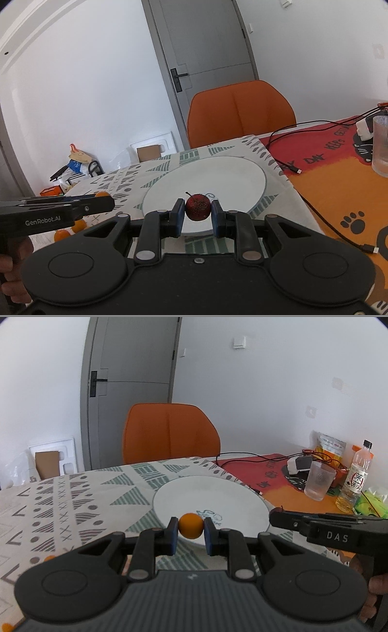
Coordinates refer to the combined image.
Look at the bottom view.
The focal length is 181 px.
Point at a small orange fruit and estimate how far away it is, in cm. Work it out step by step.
Pixel: (191, 525)
Edges: (191, 512), (191, 539)
Size in pixels = 539 - 512 = 27 px
Actual size ~ 2.1 cm
Distance = focal length * actual size / size in pixels = 181 * 2.1 / 27 = 14.1 cm
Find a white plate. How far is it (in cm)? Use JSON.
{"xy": [211, 496], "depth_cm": 37.1}
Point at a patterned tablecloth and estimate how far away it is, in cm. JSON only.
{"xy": [72, 501], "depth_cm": 30.6}
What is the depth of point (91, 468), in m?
1.50
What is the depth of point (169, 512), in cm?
30.0
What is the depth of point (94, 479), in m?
0.39
